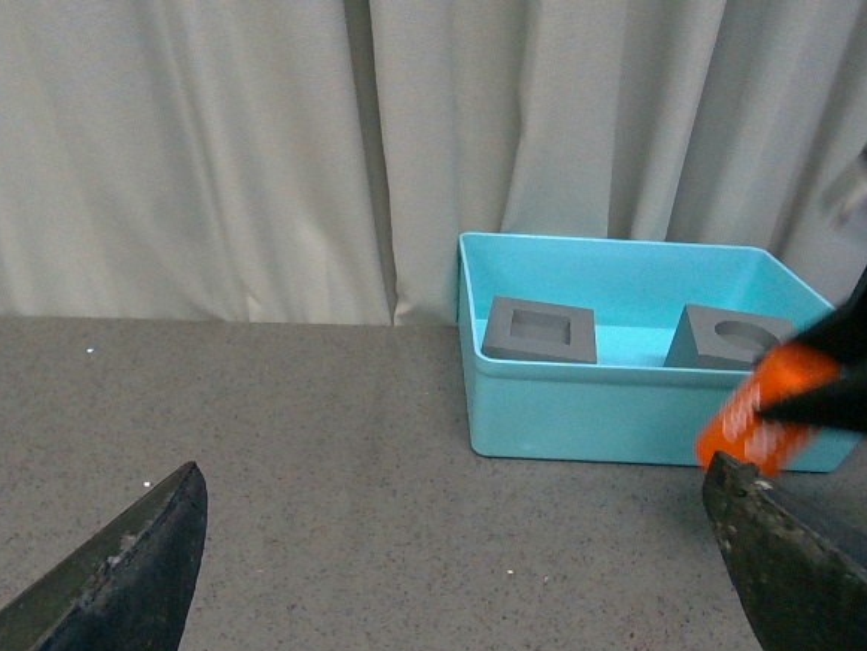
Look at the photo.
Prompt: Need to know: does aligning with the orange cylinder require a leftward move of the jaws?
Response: No.

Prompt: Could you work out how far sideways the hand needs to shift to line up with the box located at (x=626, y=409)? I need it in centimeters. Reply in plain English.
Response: About 16.7 cm right, I think.

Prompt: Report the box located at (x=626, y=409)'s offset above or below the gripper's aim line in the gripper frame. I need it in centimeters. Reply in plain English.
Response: Shift 18.4 cm down.

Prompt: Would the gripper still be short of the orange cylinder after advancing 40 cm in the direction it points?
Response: No.

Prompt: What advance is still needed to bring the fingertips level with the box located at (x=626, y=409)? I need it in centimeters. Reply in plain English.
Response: I'd say 29.2 cm.

